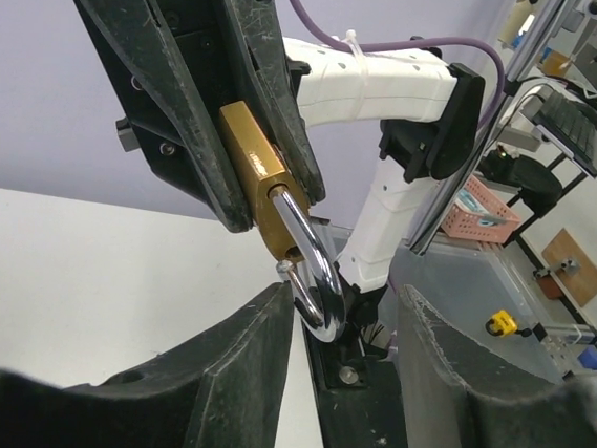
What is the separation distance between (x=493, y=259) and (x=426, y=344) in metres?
1.090

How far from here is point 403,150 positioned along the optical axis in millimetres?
490

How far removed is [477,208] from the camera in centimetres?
114.7

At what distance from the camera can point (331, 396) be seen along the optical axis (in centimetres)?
63.9

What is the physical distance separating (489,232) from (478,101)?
0.765 metres

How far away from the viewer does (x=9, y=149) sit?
0.797m

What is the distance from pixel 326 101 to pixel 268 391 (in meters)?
0.284

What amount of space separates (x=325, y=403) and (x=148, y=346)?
9.89 inches

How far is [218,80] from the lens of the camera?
0.636ft

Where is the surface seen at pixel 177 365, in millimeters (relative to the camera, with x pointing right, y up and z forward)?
(-21, -25, 82)

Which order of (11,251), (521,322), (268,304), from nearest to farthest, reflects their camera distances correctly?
(268,304), (11,251), (521,322)

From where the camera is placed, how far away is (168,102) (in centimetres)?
15.8

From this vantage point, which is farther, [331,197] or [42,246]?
[331,197]

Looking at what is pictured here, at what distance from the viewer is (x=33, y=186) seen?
2.759ft

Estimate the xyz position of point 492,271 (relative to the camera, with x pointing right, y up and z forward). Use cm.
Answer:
(46.3, -11.2, 103.2)

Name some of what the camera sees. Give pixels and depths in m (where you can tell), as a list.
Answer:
- shackle [313, 281]
- pink basket [481, 208]: 1.156 m

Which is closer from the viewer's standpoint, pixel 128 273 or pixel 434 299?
pixel 128 273

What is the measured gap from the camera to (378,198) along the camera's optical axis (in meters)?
0.539
